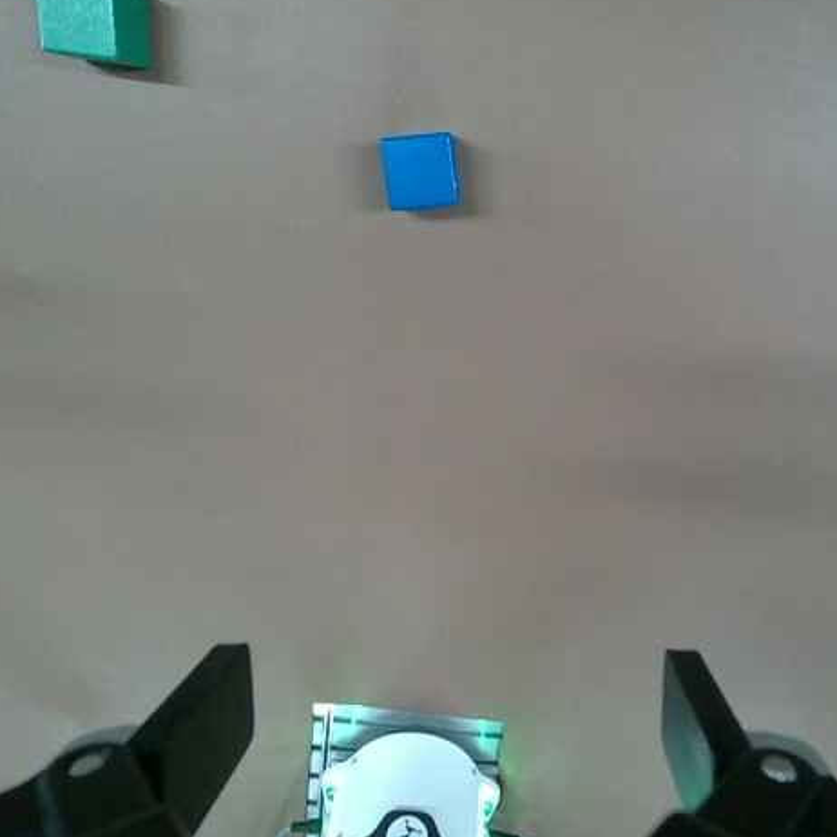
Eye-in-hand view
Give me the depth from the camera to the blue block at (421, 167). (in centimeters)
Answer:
49.4cm.
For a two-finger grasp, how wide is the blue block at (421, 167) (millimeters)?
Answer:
50mm.
